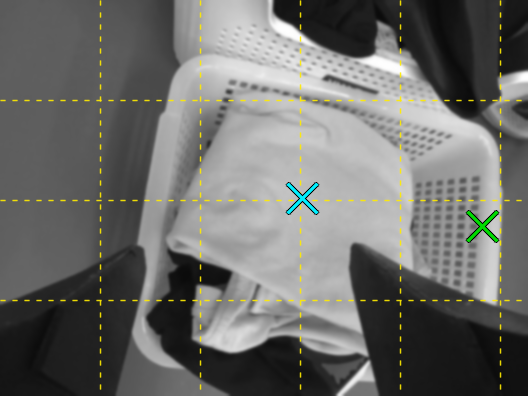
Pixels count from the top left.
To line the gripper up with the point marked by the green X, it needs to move 249 mm right.
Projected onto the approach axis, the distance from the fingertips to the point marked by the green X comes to 143 mm.
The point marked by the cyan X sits 317 mm from the camera.
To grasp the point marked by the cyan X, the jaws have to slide right.
